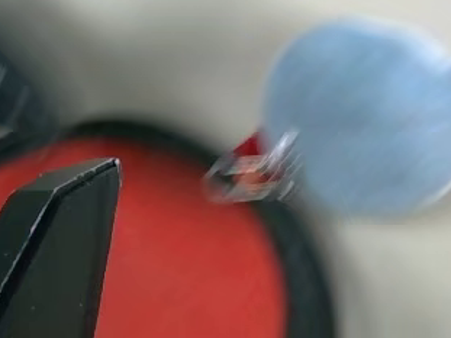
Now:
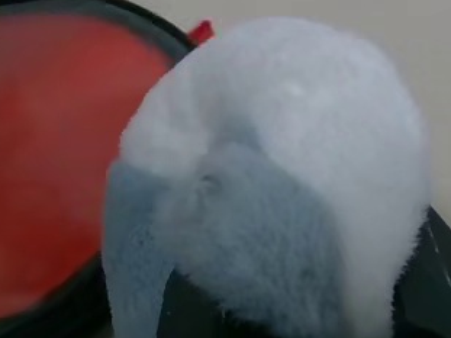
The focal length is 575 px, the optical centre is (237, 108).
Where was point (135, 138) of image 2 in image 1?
moved
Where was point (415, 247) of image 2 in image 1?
on the gripper
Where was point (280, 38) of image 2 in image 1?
moved
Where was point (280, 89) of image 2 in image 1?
moved
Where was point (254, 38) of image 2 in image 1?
moved
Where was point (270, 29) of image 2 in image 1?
moved
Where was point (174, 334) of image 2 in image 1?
on the gripper
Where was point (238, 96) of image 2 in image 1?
moved
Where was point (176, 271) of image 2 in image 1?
on the gripper
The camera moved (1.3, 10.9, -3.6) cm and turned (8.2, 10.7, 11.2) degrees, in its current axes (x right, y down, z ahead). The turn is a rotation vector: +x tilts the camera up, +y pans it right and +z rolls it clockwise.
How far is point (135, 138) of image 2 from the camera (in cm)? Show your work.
Same point in image 1: it moved, so can't triangulate
Depth ≈ 9.4 cm
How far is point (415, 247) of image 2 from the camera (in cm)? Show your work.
Same point in image 1: it moves with the camera, so can't triangulate
Depth ≈ 6.8 cm
